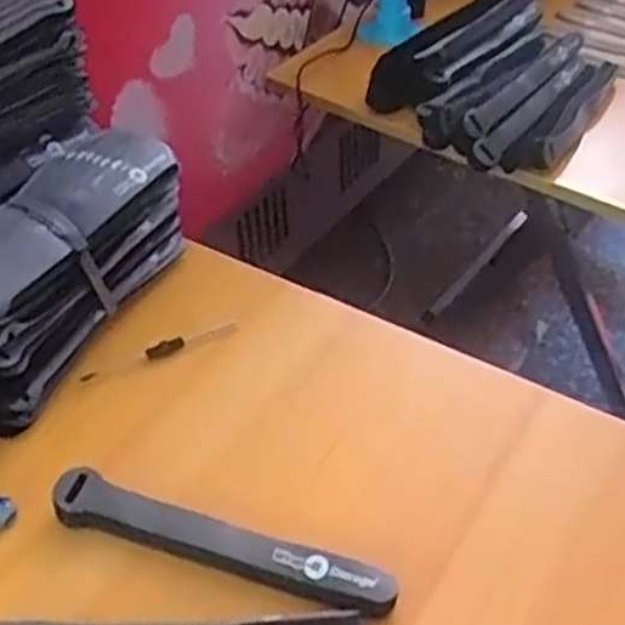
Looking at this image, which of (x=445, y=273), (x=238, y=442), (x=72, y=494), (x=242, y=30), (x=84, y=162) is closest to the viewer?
(x=72, y=494)

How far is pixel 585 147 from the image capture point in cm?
102.7

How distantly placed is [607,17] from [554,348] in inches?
21.06

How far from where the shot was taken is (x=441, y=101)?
0.824 metres

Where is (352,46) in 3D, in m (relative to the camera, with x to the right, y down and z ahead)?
(0.048, -0.321, 1.021)

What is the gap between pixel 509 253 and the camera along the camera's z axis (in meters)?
1.376

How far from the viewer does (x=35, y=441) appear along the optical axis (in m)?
0.547

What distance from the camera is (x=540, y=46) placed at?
90.7cm

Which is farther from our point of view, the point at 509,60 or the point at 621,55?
the point at 621,55

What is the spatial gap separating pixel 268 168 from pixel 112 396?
62.9 cm

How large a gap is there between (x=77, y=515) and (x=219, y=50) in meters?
0.566

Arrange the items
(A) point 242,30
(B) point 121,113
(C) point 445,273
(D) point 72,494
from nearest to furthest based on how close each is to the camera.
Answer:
(D) point 72,494 → (B) point 121,113 → (A) point 242,30 → (C) point 445,273

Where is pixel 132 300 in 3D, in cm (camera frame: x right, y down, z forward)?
(-13.0, -0.9, 62.5)

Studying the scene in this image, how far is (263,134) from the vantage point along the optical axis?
106.4 cm

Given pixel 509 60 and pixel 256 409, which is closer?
pixel 256 409

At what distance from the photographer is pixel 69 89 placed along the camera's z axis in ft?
2.074

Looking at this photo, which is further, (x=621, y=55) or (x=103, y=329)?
(x=621, y=55)

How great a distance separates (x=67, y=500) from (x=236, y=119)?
1.950 ft

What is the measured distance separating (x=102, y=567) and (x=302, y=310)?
0.226m

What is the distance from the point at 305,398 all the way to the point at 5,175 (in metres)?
0.271

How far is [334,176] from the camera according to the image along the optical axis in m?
1.371

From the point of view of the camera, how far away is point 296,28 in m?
0.991

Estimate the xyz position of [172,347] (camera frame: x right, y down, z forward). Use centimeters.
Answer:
(-9.7, 2.4, 60.1)
